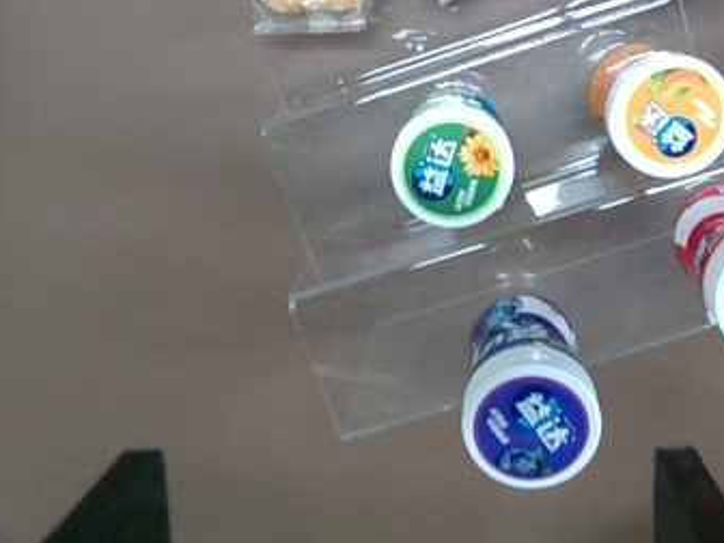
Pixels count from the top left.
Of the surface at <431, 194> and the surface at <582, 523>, the surface at <582, 523> is lower.
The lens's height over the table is 53.1 cm.
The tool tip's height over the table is 38.9 cm.
